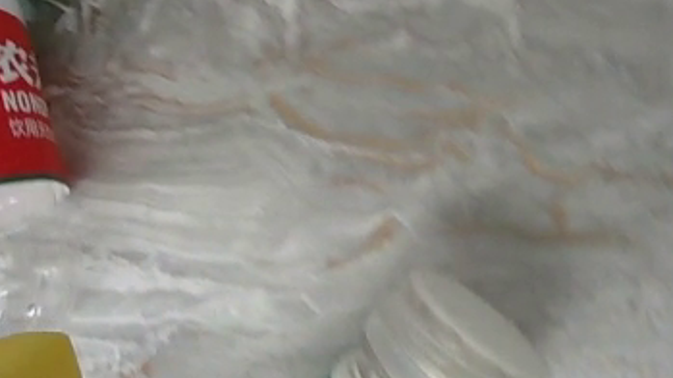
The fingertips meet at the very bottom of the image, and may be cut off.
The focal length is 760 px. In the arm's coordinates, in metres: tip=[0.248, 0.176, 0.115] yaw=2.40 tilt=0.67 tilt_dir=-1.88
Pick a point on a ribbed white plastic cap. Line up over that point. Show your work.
Ribbed white plastic cap: pixel (456, 361)
Where the gripper would land: (560, 278)
Gap right in the picture ≈ -0.015 m
Gap up in the picture ≈ -0.011 m
Picture right, in the arm's axes = (cos(yaw), sin(yaw)) = (cos(2.40), sin(2.40)) = (-0.737, 0.675)
Picture up, in the arm's axes = (-sin(yaw), cos(yaw)) = (-0.675, -0.737)
Move = gap right × picture right + gap up × picture up = -0.015 × (-0.737, 0.675) + (-0.011) × (-0.675, -0.737) = (0.018, -0.002) m
New position = tip + move = (0.248, 0.176) + (0.018, -0.002) = (0.266, 0.174) m
Distance to move = √(0.018² + (-0.002)²) = 0.018 m
Already lined up (within 0.02 m)? 0.018 < 0.02, so yes
